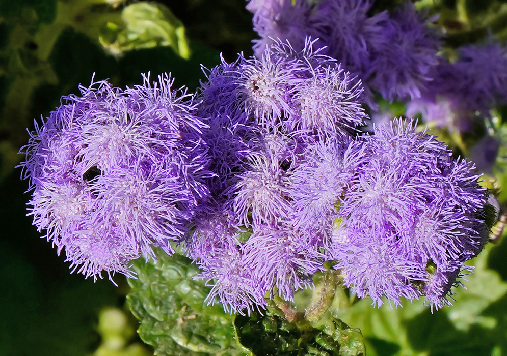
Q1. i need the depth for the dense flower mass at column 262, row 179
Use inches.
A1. 3.8 in

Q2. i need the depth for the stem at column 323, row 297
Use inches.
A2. 4.4 in

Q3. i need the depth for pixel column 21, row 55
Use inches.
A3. 5.5 in

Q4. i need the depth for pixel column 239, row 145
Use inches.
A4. 3.9 in

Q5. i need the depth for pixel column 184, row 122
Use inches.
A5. 3.7 in

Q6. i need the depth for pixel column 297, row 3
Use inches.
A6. 5.0 in

